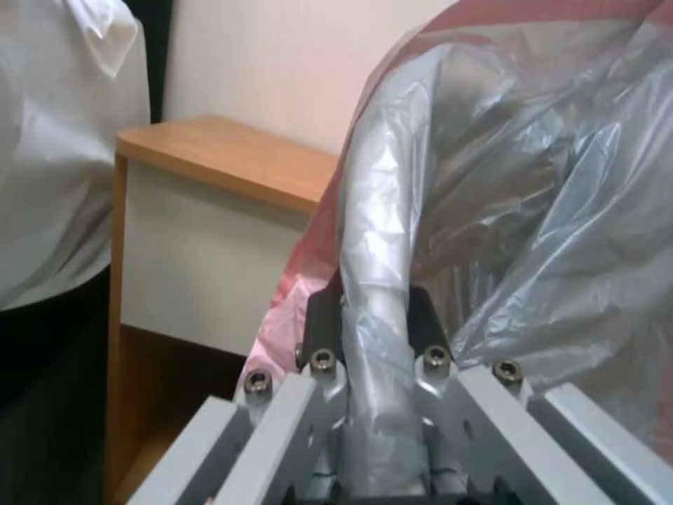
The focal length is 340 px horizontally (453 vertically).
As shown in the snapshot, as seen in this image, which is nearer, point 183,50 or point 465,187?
point 465,187

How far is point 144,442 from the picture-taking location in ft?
1.807

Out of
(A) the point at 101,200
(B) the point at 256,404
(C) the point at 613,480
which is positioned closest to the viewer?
(C) the point at 613,480

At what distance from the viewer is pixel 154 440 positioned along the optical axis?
56.0 centimetres

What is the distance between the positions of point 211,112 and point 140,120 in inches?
5.71

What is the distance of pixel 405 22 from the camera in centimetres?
62.9

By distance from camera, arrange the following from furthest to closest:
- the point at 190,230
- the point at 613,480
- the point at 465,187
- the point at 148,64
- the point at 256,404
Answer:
1. the point at 148,64
2. the point at 190,230
3. the point at 465,187
4. the point at 256,404
5. the point at 613,480

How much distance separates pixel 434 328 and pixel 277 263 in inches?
11.62

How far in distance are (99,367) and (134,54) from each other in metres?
0.430

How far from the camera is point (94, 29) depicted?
379 mm

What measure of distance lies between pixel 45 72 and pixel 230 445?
16.02 inches

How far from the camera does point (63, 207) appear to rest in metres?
0.375

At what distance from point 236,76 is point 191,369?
17.61 inches

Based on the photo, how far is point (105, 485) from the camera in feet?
1.554

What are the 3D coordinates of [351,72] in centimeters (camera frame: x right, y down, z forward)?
(2.6, -26.1, 64.6)

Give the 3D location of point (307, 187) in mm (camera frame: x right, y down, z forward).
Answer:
(-35, -60, 396)

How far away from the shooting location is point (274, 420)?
0.265 ft

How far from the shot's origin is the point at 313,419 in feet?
0.293

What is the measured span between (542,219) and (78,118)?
1.518 feet

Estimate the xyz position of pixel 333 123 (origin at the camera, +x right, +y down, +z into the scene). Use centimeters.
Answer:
(-0.8, -19.5, 66.9)

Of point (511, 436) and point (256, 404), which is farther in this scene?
point (256, 404)

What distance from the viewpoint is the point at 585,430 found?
0.076 metres

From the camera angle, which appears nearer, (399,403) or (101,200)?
(399,403)
